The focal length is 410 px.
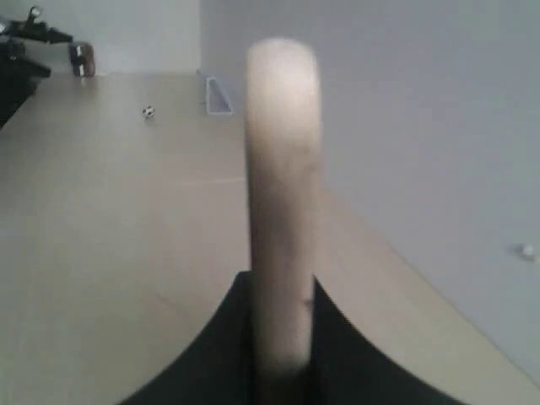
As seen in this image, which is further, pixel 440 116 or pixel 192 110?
pixel 192 110

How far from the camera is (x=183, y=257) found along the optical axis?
0.60 metres

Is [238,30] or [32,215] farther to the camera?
[238,30]

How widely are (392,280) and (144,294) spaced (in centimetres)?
33.2

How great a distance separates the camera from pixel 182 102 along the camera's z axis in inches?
59.21

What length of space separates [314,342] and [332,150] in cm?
75.4

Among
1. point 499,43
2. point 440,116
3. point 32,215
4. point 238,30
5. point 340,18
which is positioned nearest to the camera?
point 499,43

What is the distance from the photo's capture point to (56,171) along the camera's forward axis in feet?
2.83

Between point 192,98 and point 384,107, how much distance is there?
1075 mm

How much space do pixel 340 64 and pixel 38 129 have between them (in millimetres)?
835

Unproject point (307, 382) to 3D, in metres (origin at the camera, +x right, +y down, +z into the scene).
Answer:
(0.008, 0.039, 0.083)

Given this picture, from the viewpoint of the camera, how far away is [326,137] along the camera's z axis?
2.781ft

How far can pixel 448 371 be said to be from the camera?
43.6cm

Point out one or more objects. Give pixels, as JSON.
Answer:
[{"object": "handle", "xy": [282, 186]}]

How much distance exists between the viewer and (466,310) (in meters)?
0.52

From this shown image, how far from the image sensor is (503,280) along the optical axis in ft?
1.50

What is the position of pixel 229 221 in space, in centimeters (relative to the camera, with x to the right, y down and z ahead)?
(-6.7, 5.9, 70.7)

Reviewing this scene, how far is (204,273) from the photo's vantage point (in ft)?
1.86
